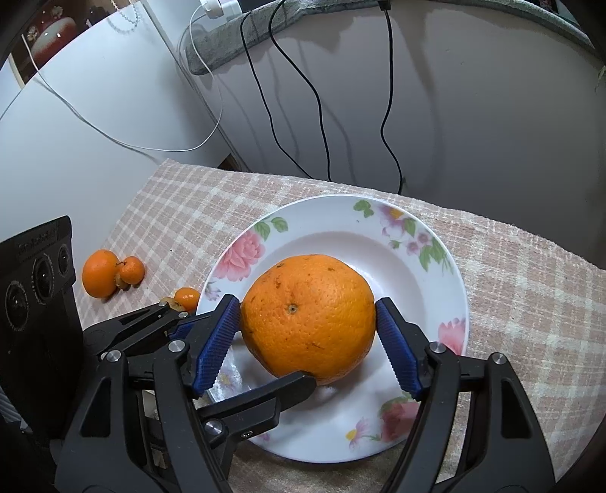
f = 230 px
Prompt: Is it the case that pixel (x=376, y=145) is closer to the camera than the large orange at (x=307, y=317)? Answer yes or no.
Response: no

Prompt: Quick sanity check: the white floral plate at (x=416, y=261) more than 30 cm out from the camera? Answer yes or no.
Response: no

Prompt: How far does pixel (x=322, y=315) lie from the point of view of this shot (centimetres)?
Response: approximately 9.7 cm

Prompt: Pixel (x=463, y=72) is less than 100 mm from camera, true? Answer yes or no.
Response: no

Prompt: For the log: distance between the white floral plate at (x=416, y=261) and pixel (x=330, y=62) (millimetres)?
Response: approximately 304 mm

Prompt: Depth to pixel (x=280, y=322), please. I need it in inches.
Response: approximately 3.9 in

